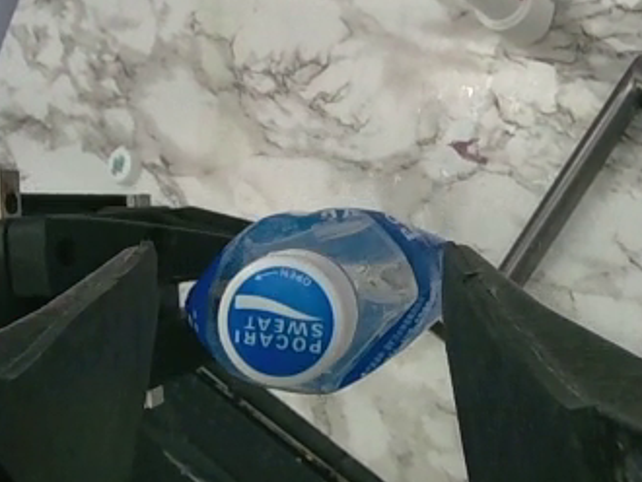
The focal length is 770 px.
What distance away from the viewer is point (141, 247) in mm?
144

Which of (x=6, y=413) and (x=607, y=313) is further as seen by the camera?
(x=607, y=313)

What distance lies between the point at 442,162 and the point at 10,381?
414 millimetres

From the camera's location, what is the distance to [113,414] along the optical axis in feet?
0.39

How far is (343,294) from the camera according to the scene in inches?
6.94

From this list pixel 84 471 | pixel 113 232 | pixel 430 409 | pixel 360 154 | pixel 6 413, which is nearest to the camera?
pixel 6 413

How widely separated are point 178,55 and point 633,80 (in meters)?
0.37

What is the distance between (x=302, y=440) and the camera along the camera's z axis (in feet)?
1.73

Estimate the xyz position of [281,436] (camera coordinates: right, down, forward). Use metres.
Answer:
(-0.027, 0.133, 0.538)

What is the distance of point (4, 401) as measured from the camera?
3.19 inches

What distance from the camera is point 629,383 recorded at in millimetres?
81

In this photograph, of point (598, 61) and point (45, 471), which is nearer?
point (45, 471)

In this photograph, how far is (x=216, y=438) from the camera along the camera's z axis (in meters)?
0.57

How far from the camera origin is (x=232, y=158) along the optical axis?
577mm

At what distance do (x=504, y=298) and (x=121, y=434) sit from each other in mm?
63

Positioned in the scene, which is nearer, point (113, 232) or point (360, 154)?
point (113, 232)

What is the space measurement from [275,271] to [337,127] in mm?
362

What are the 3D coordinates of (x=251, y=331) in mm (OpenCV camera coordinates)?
(-15, 20, 175)

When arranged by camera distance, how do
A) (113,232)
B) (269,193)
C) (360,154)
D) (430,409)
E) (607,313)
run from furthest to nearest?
(269,193), (360,154), (430,409), (607,313), (113,232)

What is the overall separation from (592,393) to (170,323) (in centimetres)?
17.6

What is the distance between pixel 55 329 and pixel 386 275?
0.12 metres

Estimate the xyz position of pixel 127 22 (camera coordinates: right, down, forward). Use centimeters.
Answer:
(-17.0, -19.2, 65.5)

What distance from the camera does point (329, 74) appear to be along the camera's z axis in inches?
20.88
